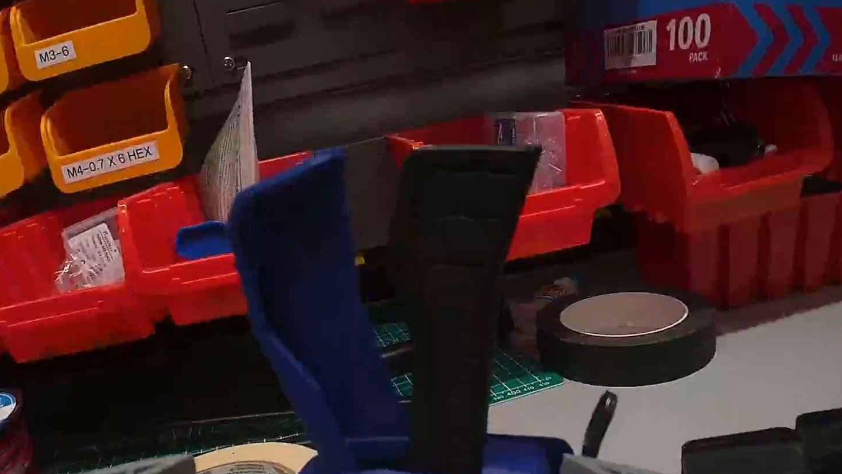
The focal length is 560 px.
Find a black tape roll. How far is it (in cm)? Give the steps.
Location: (646, 335)
Endpoints: (537, 338), (715, 334)
Apparent size = sqrt((715 - 537)**2 + (338 - 334)**2) = 178 px
Physical size ~ 10.3 cm
Depth = focal length * physical size / apparent size = 560 * 10.3 / 178 = 32.4 cm
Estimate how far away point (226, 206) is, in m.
0.343
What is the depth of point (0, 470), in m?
0.213
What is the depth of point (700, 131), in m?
0.317
